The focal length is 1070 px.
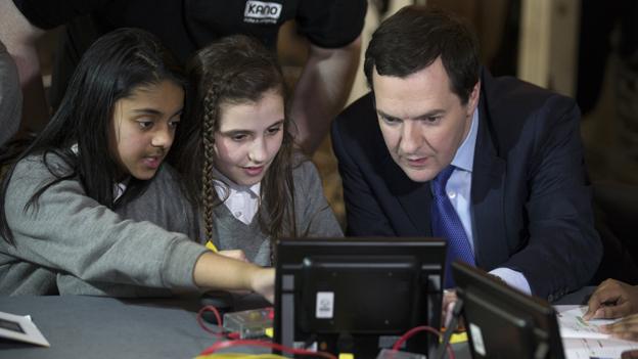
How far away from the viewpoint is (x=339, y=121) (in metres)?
2.77

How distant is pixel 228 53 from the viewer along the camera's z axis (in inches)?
102

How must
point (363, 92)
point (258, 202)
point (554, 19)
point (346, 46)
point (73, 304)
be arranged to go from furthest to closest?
point (554, 19) → point (363, 92) → point (346, 46) → point (258, 202) → point (73, 304)

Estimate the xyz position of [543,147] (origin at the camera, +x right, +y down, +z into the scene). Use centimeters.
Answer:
(55, -8, 263)

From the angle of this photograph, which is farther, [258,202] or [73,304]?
[258,202]

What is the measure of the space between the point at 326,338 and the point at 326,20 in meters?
1.41

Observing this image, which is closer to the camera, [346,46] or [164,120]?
[164,120]

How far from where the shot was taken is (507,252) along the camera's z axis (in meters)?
2.66

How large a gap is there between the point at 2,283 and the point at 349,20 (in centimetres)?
127

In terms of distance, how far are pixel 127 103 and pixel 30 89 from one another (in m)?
0.57

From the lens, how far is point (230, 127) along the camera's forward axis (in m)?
2.49

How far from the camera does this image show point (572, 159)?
2633mm

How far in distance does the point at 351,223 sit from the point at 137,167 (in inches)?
24.6

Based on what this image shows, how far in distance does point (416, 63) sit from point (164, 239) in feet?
2.43

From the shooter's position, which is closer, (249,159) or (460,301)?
(460,301)

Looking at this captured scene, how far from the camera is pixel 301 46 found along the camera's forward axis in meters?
4.77

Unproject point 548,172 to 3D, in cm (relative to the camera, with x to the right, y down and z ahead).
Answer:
(56, -2, 260)

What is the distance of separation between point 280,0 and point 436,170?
704 millimetres

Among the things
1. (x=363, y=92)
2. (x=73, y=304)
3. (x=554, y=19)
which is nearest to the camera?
(x=73, y=304)

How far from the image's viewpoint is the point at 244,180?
101 inches

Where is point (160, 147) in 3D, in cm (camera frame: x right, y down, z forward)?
(-36, -7, 240)

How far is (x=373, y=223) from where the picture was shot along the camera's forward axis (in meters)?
2.72

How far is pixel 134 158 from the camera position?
7.83 ft
